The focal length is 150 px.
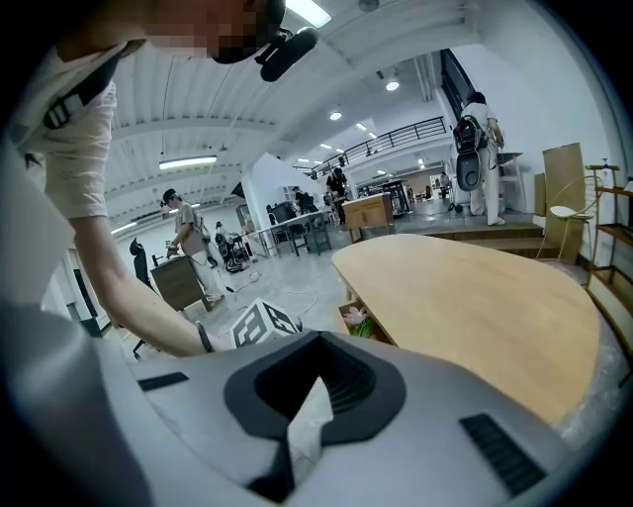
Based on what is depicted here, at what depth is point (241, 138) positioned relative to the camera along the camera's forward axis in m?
2.53

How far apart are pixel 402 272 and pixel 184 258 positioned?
6.784ft

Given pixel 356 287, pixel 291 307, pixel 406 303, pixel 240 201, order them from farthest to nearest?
pixel 240 201 > pixel 291 307 > pixel 356 287 > pixel 406 303

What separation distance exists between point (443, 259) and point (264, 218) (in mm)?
4248

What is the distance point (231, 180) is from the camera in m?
4.19

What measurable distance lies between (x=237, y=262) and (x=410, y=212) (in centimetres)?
427.6

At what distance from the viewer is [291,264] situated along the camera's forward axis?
270.3 cm

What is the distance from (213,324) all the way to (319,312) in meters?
1.17

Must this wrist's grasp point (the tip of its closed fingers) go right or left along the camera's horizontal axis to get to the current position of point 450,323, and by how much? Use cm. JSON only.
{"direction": "right", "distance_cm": 24.8}

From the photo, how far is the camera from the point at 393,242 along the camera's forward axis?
0.75 meters

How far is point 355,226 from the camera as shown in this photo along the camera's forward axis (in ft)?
6.72

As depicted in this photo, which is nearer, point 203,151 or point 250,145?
point 203,151

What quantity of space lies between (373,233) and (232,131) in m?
3.29

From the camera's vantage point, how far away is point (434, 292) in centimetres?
30.0

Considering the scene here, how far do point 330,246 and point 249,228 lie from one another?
3.09 meters

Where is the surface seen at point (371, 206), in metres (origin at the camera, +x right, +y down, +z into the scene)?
(0.674, -0.633, 1.799)

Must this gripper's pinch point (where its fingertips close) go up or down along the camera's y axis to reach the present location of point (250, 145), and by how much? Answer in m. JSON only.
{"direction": "up", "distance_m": 2.715}

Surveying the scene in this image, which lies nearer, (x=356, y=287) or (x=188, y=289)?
(x=356, y=287)

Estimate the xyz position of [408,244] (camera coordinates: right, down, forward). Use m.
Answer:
(0.433, -0.058, 0.654)

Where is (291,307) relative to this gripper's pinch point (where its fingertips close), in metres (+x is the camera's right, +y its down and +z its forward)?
(-0.238, 0.409, 1.193)

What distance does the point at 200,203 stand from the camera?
425.8 centimetres

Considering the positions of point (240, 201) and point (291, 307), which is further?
point (240, 201)

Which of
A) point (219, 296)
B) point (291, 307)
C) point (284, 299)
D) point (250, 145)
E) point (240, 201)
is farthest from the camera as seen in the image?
point (240, 201)

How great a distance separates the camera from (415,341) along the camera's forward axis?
0.21m

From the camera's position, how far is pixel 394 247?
679 mm

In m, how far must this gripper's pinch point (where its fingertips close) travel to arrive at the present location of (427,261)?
0.51

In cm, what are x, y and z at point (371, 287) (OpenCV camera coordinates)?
(15.1, 9.0, 41.0)
